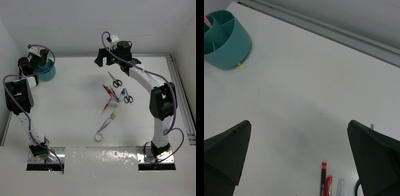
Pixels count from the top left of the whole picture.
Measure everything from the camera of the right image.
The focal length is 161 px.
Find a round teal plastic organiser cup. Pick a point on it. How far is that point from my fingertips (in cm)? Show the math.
Where the fingertips would meet: pixel (299, 124), depth ≈ 14.9 cm
Round teal plastic organiser cup: pixel (221, 38), depth ≈ 42.3 cm
Ahead = object depth − fingertip depth = 42.3 − 14.9 = 27.4 cm
Right of the fingertips ≈ -20.9 cm
Down from the fingertips ≈ -18.3 cm
Total distance = √(ahead² + right² + down²) = √(27.4² + (-20.9)² + (-18.3)²) = 39.0 cm
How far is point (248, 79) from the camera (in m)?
0.457
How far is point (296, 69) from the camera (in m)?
0.427
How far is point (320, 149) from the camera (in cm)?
34.4
